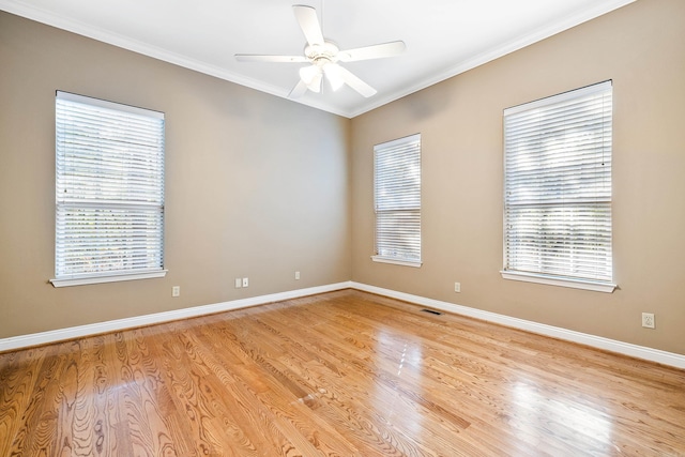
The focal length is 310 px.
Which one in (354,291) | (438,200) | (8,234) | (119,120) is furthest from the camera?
(354,291)

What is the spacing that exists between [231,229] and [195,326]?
1.26 meters

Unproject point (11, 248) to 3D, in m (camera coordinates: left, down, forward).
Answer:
(2.93, 0.18, 2.71)

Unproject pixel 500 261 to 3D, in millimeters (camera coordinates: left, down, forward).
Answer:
(-1771, 372, 3434)

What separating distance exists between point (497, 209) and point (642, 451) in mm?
2344

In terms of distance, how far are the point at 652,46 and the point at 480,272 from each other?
2.46 metres

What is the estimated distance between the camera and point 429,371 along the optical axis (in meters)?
2.36

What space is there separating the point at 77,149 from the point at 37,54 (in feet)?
2.87

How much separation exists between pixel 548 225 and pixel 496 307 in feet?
3.49

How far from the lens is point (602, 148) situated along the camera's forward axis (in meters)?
2.74

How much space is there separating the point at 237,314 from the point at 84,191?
2065 millimetres

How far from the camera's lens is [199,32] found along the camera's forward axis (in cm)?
310

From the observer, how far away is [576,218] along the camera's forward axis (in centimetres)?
289

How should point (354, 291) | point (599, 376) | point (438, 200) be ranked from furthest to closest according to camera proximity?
point (354, 291) > point (438, 200) > point (599, 376)

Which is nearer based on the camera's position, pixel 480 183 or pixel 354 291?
pixel 480 183

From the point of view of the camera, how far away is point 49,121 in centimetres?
286

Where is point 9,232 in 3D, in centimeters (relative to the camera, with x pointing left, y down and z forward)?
(295, 4, 271)

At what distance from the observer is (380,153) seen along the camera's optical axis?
4.86 m

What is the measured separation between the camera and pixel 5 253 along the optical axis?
106 inches

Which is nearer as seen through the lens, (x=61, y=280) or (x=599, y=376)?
(x=599, y=376)

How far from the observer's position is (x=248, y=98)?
13.5 ft

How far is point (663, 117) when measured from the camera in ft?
8.00

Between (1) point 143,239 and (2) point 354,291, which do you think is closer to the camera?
(1) point 143,239
